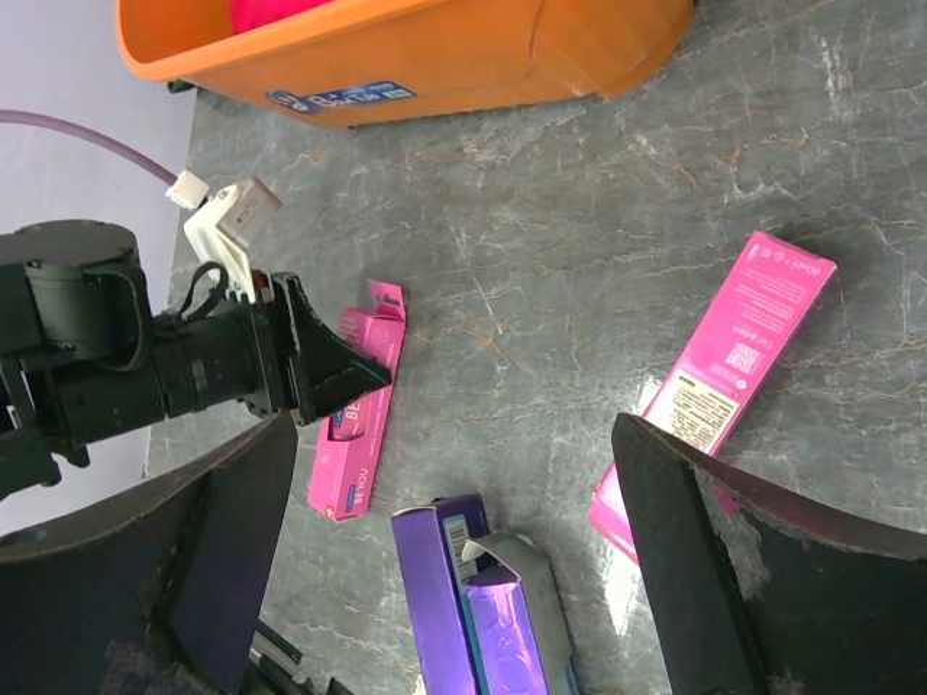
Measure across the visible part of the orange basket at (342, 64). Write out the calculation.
True size ≈ 34.3 cm
Edge pixels: (128, 63), (659, 63)
Apparent size = 659 - 128 = 531 px
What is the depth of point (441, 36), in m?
0.27
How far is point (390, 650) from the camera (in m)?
0.43
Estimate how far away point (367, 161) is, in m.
0.48
